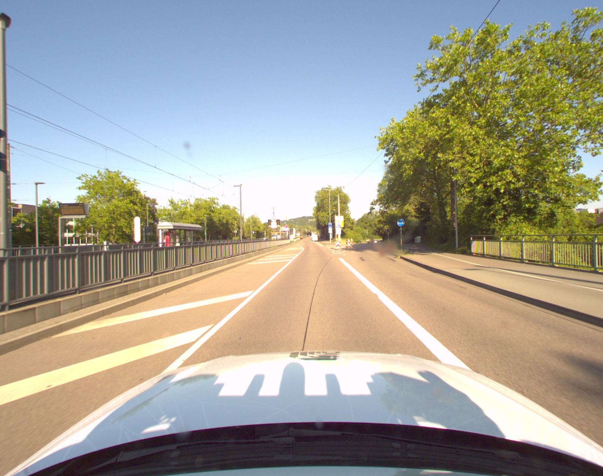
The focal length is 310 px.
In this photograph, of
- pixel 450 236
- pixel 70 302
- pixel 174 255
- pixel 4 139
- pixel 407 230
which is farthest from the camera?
pixel 407 230

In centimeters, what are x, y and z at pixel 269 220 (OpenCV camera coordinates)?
(-376, -209, 3674)

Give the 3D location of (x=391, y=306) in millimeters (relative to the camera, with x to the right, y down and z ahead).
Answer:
(1987, 1489, 6786)

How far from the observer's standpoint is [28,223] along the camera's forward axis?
36.0 meters

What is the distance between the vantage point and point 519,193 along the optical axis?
1871 centimetres

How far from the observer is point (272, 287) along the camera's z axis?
31.8ft

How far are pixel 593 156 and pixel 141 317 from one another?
1956 centimetres

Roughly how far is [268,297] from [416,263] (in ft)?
40.1

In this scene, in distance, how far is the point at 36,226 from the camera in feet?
121

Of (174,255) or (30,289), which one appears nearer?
(30,289)

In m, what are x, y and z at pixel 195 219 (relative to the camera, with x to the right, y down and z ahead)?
(-26.83, -4.78, 80.04)

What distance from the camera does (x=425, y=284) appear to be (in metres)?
10.1

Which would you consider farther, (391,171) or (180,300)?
(391,171)

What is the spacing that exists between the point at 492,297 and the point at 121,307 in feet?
28.9

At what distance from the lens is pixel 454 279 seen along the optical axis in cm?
1104

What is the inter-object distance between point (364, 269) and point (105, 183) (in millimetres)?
43988

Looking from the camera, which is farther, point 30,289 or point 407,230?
point 407,230

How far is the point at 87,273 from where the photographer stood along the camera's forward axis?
6.70 metres

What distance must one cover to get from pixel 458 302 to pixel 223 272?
978 cm

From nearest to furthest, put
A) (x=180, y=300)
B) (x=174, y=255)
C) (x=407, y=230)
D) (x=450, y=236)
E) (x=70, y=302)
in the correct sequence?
(x=70, y=302)
(x=180, y=300)
(x=174, y=255)
(x=450, y=236)
(x=407, y=230)

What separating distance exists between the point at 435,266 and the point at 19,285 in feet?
47.6

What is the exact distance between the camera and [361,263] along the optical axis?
1884cm

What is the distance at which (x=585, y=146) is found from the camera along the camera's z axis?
48.2 ft
